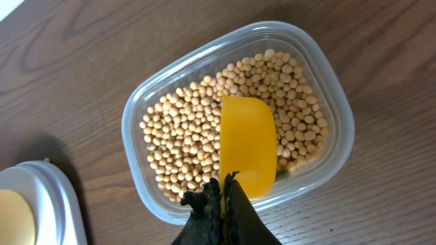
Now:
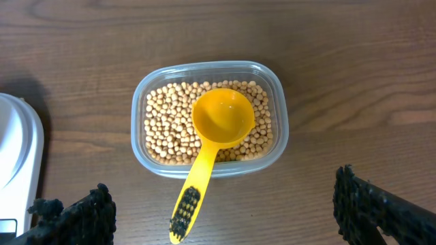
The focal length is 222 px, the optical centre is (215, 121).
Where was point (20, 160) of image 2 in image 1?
[59, 227]
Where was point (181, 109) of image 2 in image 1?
[188, 125]
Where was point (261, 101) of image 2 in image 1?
[291, 74]
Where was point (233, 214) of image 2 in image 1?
[304, 232]
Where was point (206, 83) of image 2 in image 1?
[206, 78]
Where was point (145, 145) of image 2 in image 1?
[157, 187]
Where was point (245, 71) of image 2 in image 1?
[253, 41]
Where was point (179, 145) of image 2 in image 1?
[200, 173]
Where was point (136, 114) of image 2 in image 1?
[135, 153]
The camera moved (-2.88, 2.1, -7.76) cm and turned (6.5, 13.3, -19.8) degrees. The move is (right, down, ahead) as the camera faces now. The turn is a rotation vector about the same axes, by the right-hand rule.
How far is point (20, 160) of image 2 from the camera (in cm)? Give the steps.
Match in image 1: (59, 227)
Lens distortion: small
Without the rotation = (59, 227) rotated by (-6.5, -13.3, 19.8) degrees = (-93, 201)
Parallax in x = -93 - 20 = -113 px
Pixels from centre = -93 - 215 = -308 px
Depth = (focal length * move right - pixels from centre * move ahead) / parallax = (222 * (-2.88) - (-308) * (-7.76)) / (-113) = (-639.36 - 2390.08) / (-113) = -3029.44 / (-113) = 26.8 cm
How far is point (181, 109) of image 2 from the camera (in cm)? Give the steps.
Match in image 1: (188, 125)
Lens distortion: small
Without the rotation = (188, 125) rotated by (-6.5, -13.3, 19.8) degrees = (130, 132)
Parallax in x = 130 - 181 = -51 px
Pixels from centre = 130 - 215 = -85 px
Depth = (focal length * move right - pixels from centre * move ahead) / parallax = (222 * (-2.88) - (-85) * (-7.76)) / (-51) = (-639.36 - 659.6) / (-51) = -1298.96 / (-51) = 25.5 cm
